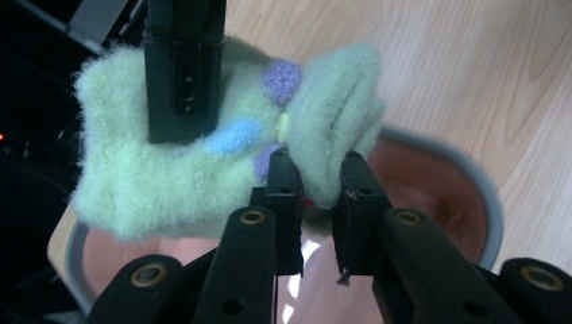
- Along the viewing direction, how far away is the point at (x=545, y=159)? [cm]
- I'd say 18.2 cm.
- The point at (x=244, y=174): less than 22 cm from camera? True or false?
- true
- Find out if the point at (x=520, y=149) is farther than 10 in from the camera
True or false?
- false
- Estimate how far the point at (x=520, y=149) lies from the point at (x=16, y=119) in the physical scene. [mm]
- The distance is about 1854 mm.
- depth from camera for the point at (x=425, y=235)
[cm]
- 6.4 cm.
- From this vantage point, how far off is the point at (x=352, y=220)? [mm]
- Around 75 mm.
